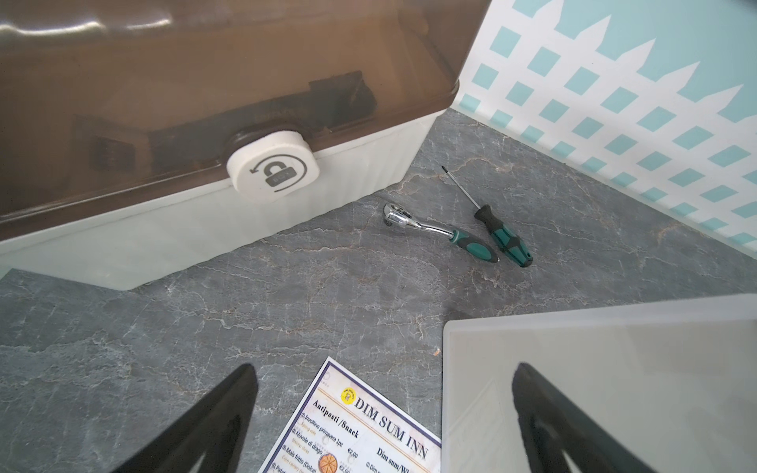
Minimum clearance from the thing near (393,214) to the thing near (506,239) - 15 mm
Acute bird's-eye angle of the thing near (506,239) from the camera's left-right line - 52 deg
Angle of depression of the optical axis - 65 deg
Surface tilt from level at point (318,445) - 1 deg
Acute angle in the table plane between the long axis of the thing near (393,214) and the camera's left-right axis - 16 deg
